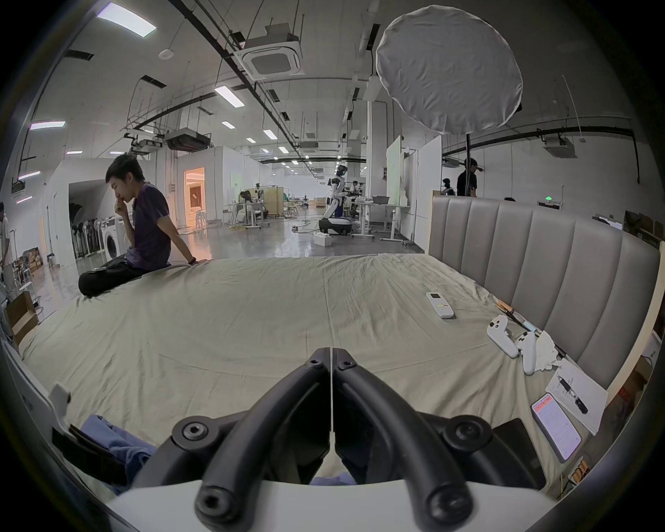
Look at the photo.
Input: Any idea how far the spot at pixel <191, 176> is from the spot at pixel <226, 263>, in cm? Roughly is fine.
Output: 689 cm
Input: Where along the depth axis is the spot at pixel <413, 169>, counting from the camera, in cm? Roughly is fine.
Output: 325 cm
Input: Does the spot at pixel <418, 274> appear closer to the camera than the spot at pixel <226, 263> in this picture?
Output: Yep
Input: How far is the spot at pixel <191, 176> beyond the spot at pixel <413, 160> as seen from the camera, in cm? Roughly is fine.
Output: 205 cm
